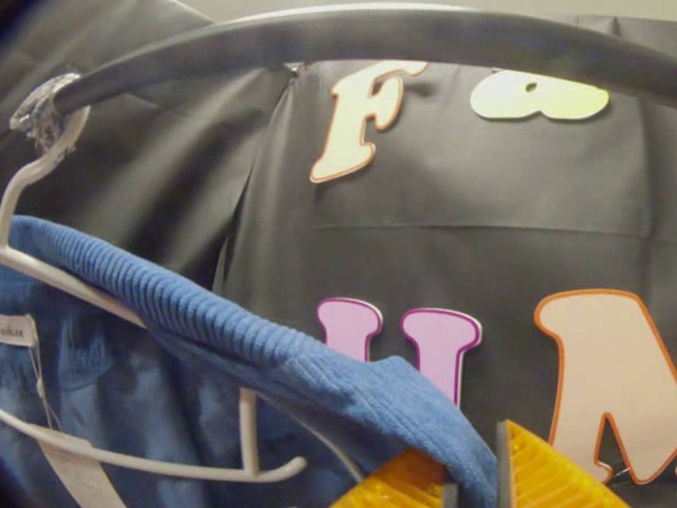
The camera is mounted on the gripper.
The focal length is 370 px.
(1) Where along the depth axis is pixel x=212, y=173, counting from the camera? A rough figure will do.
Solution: 32 in from the camera.
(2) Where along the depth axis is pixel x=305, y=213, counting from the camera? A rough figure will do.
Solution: 28 in from the camera.
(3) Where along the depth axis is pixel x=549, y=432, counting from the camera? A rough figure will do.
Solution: 12 in from the camera.
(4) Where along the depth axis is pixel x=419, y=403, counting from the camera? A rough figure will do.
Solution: 5 in from the camera.
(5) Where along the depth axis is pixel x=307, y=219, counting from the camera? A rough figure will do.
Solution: 27 in from the camera.
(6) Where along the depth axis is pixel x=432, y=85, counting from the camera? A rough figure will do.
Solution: 25 in from the camera.
